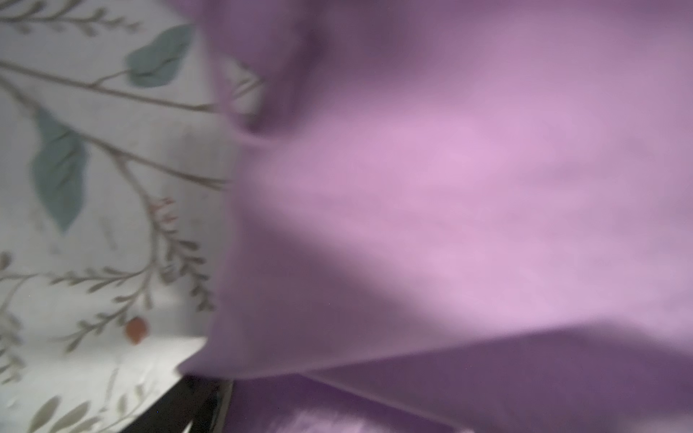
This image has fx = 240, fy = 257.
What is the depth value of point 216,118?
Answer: approximately 102 millimetres
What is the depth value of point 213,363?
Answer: approximately 81 millimetres
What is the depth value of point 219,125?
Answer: approximately 102 millimetres
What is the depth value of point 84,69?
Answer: approximately 87 millimetres
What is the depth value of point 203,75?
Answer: approximately 99 millimetres
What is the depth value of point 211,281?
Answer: approximately 106 millimetres
